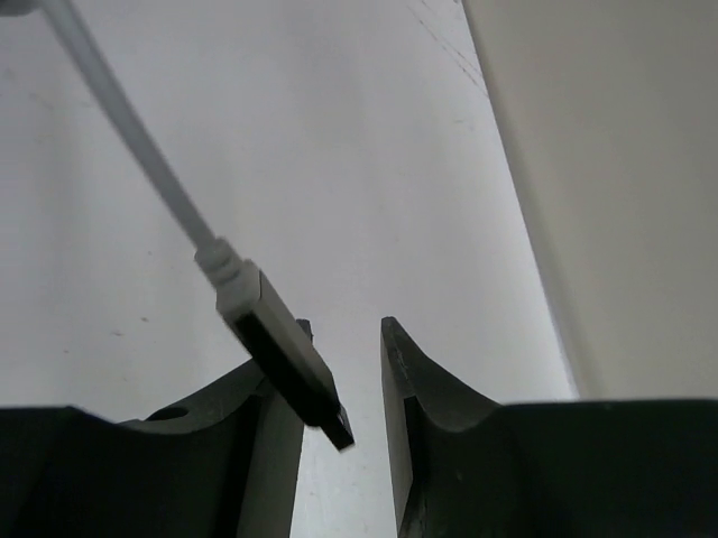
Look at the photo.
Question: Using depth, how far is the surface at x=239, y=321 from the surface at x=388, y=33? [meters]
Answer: 0.672 meters

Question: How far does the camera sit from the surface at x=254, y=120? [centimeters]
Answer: 54.0 centimeters

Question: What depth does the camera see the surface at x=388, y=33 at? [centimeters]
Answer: 64.4 centimeters

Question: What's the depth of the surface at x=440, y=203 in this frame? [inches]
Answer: 23.0 inches

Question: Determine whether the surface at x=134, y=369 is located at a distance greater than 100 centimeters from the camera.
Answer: No

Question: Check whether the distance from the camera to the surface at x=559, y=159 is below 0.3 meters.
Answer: No

